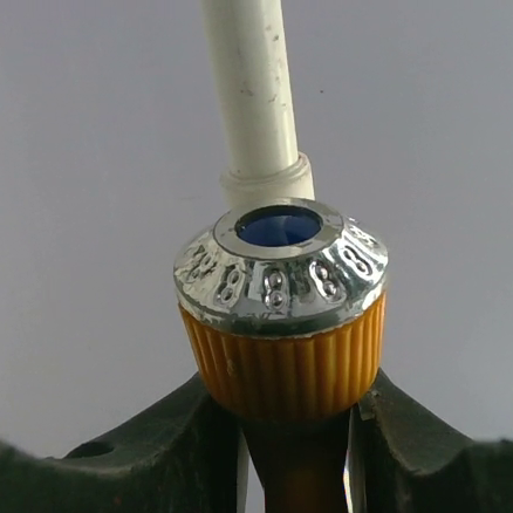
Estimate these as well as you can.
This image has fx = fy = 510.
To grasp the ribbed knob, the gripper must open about 3.6 cm.
